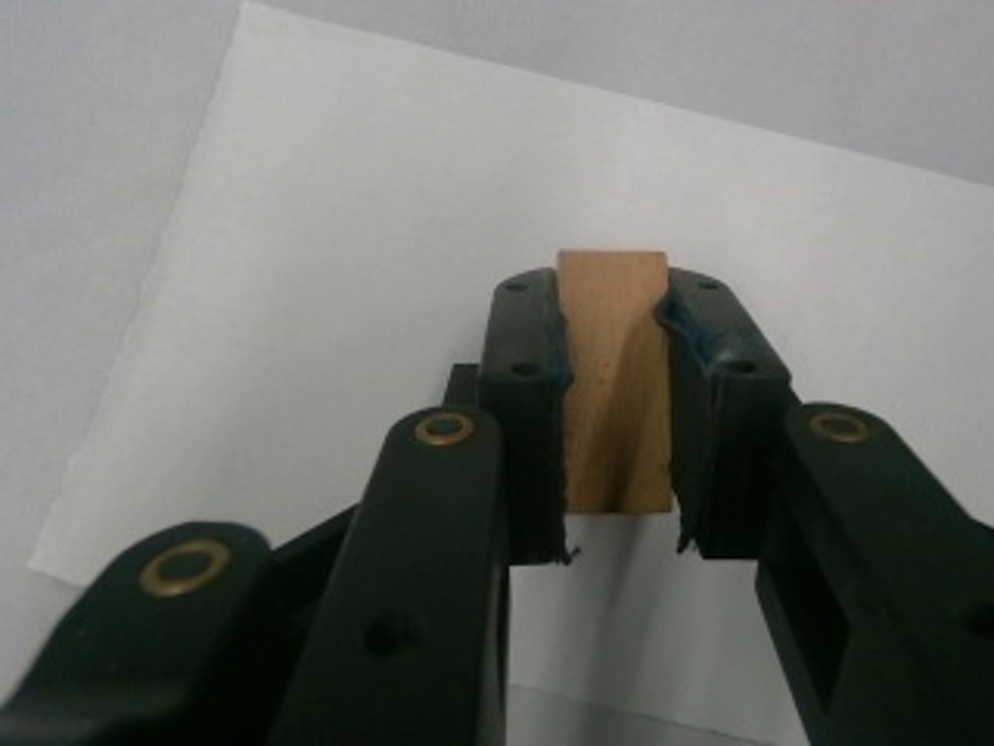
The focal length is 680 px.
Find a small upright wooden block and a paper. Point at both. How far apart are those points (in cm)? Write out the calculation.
Small upright wooden block: at (616, 374), depth ~ 10.1 cm
Paper: at (299, 234), depth ~ 11.4 cm
Gap across the image ~ 5.8 cm
Depth gap = 11.4 - 10.1 = 1.3 cm
Straight-line distance = sqrt(gap across the image**2 + depth gap**2) = sqrt(5.8**2 + 1.3**2) = 5.9 cm
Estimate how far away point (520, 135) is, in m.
0.117
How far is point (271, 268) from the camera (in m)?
0.113
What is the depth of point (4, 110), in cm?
11.5
